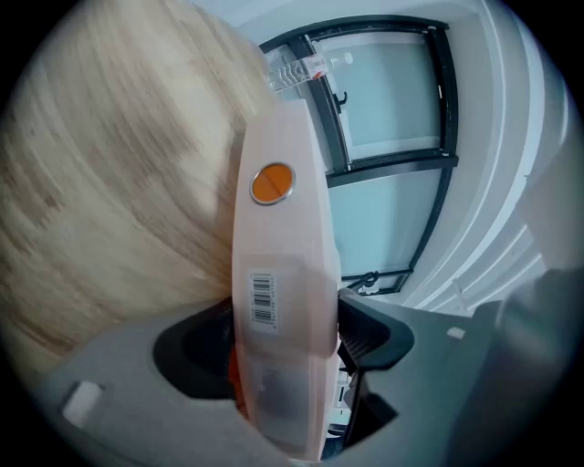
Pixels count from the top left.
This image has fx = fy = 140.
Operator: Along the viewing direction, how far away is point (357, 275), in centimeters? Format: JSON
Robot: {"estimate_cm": 202}
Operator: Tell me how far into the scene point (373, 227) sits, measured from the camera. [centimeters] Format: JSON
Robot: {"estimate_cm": 129}
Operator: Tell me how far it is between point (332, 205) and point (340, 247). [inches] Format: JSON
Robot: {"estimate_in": 25}
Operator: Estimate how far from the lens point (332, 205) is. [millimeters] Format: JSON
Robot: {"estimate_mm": 1180}
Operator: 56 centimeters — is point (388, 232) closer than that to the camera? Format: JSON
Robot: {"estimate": false}
